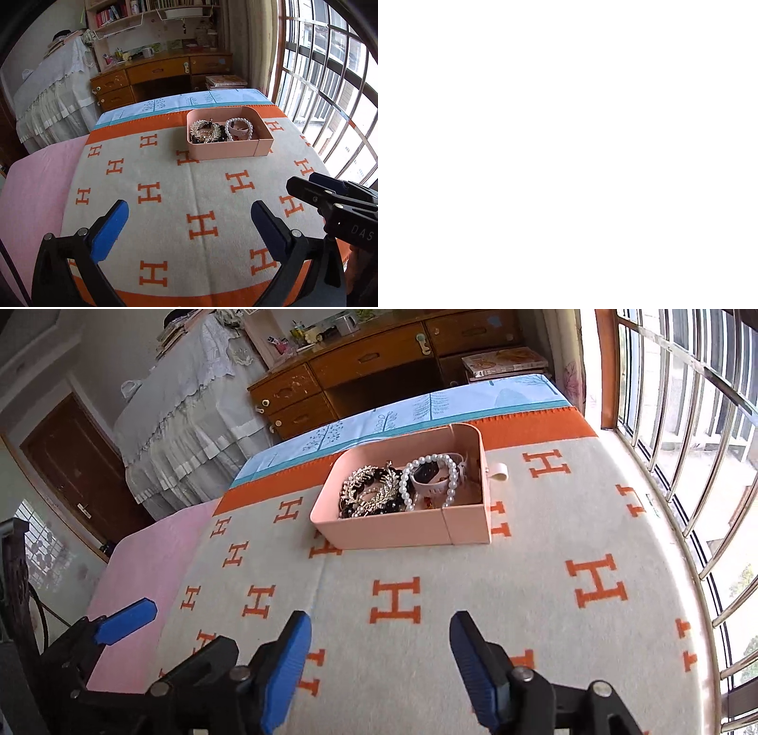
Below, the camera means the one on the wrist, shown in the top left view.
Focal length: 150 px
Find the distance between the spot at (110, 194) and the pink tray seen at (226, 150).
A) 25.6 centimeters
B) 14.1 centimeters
A) 25.6 centimeters
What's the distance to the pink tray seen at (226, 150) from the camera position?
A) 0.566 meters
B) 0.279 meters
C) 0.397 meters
B) 0.279 meters
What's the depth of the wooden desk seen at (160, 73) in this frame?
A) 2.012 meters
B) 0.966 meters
B) 0.966 meters
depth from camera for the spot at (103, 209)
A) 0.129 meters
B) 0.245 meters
B) 0.245 meters
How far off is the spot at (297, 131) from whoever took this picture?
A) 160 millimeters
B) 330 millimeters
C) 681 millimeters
B) 330 millimeters
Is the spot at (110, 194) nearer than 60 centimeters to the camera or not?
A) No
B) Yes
B) Yes
